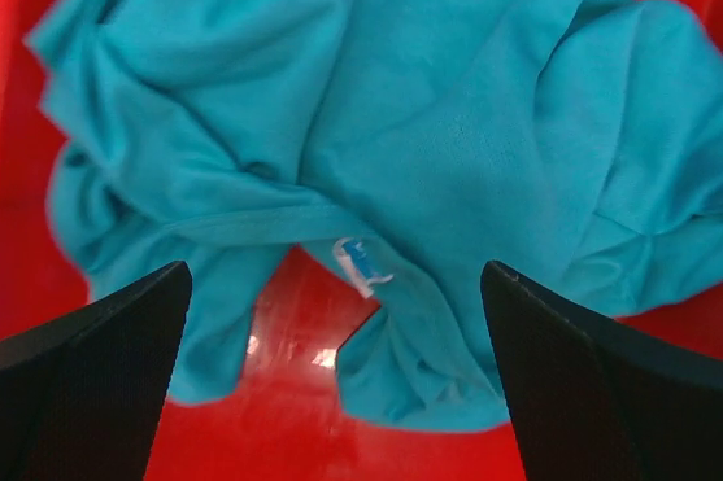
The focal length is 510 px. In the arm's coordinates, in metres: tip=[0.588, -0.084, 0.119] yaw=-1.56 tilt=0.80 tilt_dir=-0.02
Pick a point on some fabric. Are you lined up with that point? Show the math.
Fabric: at (414, 74)
Going straight down, the gripper lands at: (331, 245)
Gap right in the image ≈ 0.033 m
Gap up in the image ≈ 0.068 m
Image right, in the arm's axes = (cos(yaw), sin(yaw)) = (cos(-1.56), sin(-1.56)) = (0.011, -1.000)
Image up, in the arm's axes = (-sin(yaw), cos(yaw)) = (1.000, 0.011)
Move = gap right · image right + gap up · image up = 0.033 · (0.011, -1.000) + 0.068 · (1.000, 0.011) = (0.068, -0.032) m
Goal = tip + move = (0.588, -0.084) + (0.068, -0.032) = (0.656, -0.116) m
Distance to move = √(0.068² + (-0.032)²) = 0.075 m
Lined up (within 0.02 m)? 0.075 ≥ 0.02, so no
